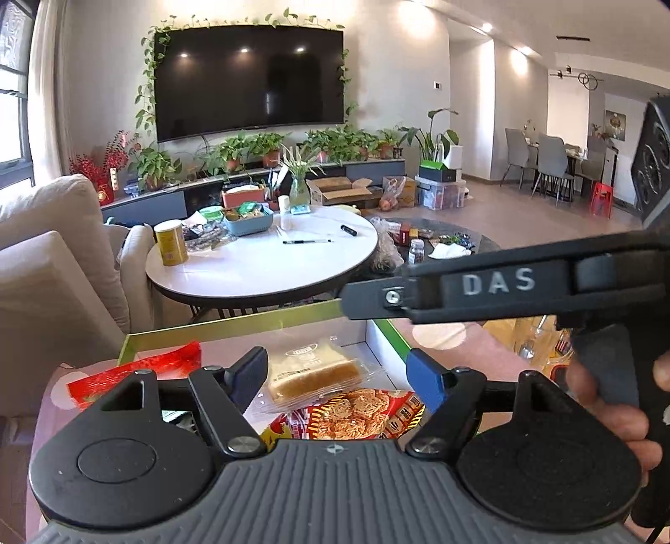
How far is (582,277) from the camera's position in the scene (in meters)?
0.065

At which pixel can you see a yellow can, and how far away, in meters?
[170, 243], 0.798 meters

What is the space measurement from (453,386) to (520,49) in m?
5.217

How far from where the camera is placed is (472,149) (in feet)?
12.254

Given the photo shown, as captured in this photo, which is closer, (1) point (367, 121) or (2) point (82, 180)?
(2) point (82, 180)

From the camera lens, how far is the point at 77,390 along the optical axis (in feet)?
0.569

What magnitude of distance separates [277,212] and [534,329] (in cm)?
101.7

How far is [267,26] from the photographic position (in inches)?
72.01

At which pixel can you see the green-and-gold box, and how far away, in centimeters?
[235, 327], 31.4 centimeters

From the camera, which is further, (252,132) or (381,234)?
(252,132)

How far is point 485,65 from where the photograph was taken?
309.9 centimetres

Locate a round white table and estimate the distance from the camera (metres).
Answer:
[268, 268], 0.782 metres

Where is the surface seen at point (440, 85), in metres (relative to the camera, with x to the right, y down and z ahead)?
(1.166, -2.162, 2.843)

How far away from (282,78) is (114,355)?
239.7 cm

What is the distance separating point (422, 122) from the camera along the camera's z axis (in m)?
2.924

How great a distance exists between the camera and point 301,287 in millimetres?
704

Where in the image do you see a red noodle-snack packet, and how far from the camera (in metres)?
(356,414), 0.214 metres

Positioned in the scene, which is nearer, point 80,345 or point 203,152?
point 80,345

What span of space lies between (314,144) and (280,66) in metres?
0.734

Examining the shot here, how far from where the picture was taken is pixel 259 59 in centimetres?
194.5

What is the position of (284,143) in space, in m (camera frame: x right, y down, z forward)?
(-0.409, -1.122, 2.366)

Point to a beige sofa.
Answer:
[50, 272]
